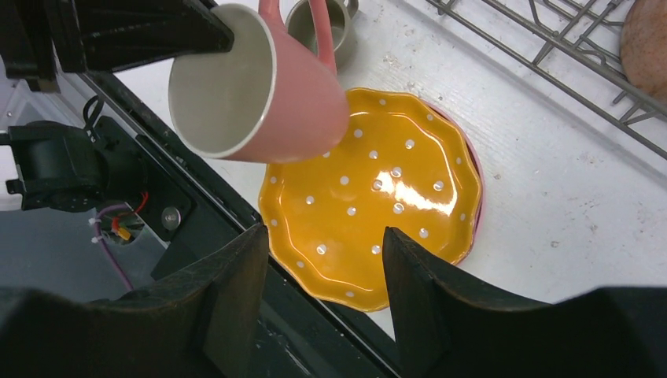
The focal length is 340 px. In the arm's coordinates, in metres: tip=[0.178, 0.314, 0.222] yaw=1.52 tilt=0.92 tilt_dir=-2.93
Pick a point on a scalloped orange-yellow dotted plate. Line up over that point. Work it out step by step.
Scalloped orange-yellow dotted plate: at (395, 179)
Spot straight below the gripper: (388, 209)
Offset right in the picture ~ 0.006 m
Offset up in the picture ~ 0.027 m
Picture right, in the arm's axes = (cos(yaw), sin(yaw)) = (cos(1.52), sin(1.52)) = (0.051, 0.999)
Picture up, in the arm's axes = (-sin(yaw), cos(yaw)) = (-0.999, 0.051)
Move = offset right * picture right + offset up * picture up = 0.006 * (0.051, 0.999) + 0.027 * (-0.999, 0.051) = (-0.027, 0.007) m
Target = tip + move = (0.178, 0.314) + (-0.027, 0.007) = (0.151, 0.321) m
Distance to move = sqrt((-0.027)**2 + 0.007**2) = 0.028 m
Lined up before the move (within 0.02 m)? 0.028 >= 0.02, so no
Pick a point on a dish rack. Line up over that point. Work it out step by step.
Dish rack: at (577, 27)
Spot straight below the gripper: (388, 209)
Offset right in the picture ~ 0.163 m
Offset up in the picture ~ 0.162 m
Picture right, in the arm's axes = (cos(yaw), sin(yaw)) = (cos(1.52), sin(1.52)) = (0.051, 0.999)
Picture up, in the arm's axes = (-sin(yaw), cos(yaw)) = (-0.999, 0.051)
Move = offset right * picture right + offset up * picture up = 0.163 * (0.051, 0.999) + 0.162 * (-0.999, 0.051) = (-0.154, 0.171) m
Target = tip + move = (0.178, 0.314) + (-0.154, 0.171) = (0.024, 0.485) m
Distance to move = sqrt((-0.154)**2 + 0.171**2) = 0.230 m
Lined up before the move (within 0.02 m)? 0.230 >= 0.02, so no
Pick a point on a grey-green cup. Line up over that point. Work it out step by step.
Grey-green cup: at (295, 21)
Spot straight below the gripper: (388, 209)
Offset right in the picture ~ -0.094 m
Offset up in the picture ~ 0.186 m
Picture right, in the arm's axes = (cos(yaw), sin(yaw)) = (cos(1.52), sin(1.52)) = (0.051, 0.999)
Picture up, in the arm's axes = (-sin(yaw), cos(yaw)) = (-0.999, 0.051)
Move = offset right * picture right + offset up * picture up = -0.094 * (0.051, 0.999) + 0.186 * (-0.999, 0.051) = (-0.191, -0.084) m
Target = tip + move = (0.178, 0.314) + (-0.191, -0.084) = (-0.013, 0.230) m
Distance to move = sqrt((-0.191)**2 + (-0.084)**2) = 0.209 m
Lined up before the move (within 0.02 m)? 0.209 >= 0.02, so no
